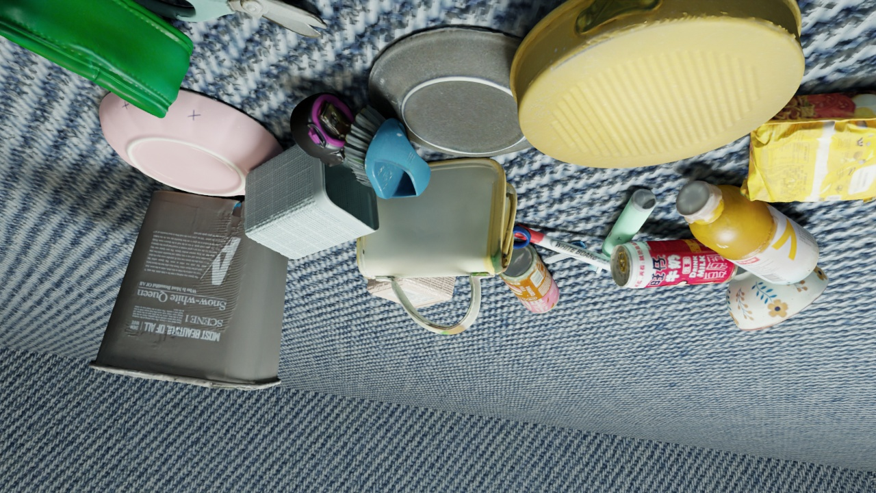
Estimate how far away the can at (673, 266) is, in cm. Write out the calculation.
Edge pixels: (610, 269), (734, 264)
True span across the line of sight ≈ 14.3 cm
Apparent span = sqrt((734 - 610)^2 + (269 - 264)^2) = 124 px
Focal length ≈ 630 px
Distance = focal length * true span / apparent span = 630 * 14.3 / 124 = 72.7 cm
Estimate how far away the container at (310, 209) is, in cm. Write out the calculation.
Edge pixels: (243, 203), (377, 203)
True span across the line of sight ≈ 13.7 cm
Apparent span = 377 - 243 = 134 px
Distance = focal length * true span / apparent span = 630 * 13.7 / 134 = 64.4 cm
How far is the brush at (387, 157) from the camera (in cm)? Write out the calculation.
Edge pixels: (352, 124), (421, 193)
True span across the line of sight ≈ 9.1 cm
Apparent span = sqrt((421 - 352)^2 + (193 - 124)^2) = 98 px
Distance = focal length * true span / apparent span = 630 * 9.1 / 98 = 58.5 cm
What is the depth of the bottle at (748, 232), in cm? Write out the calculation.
Edge pixels: (678, 193), (815, 268)
True span across the line of sight ≈ 15.9 cm
Apparent span = sqrt((815 - 678)^2 + (268 - 193)^2) = 156 px
Distance = focal length * true span / apparent span = 630 * 15.9 / 156 = 64.2 cm
